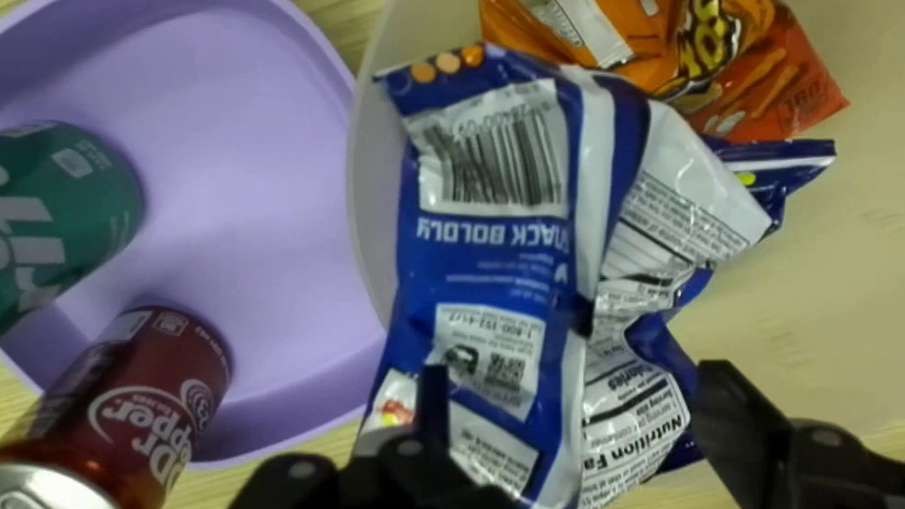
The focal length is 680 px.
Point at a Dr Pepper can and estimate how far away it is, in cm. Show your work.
Location: (147, 399)
Edge pixels: (46, 391), (163, 504)
Size in pixels = √((163 - 46)² + (504 - 391)²) = 163 px
Actual size ≈ 5.6 cm
Distance = focal length × actual size / size in pixels = 680 × 5.6 / 163 = 23.4 cm
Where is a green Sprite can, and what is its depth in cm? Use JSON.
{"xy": [47, 223], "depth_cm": 20.9}
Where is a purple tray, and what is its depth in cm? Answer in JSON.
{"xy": [219, 186], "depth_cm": 27.1}
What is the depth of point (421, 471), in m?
0.111
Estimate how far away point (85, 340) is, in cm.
30.4
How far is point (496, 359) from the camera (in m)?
0.155
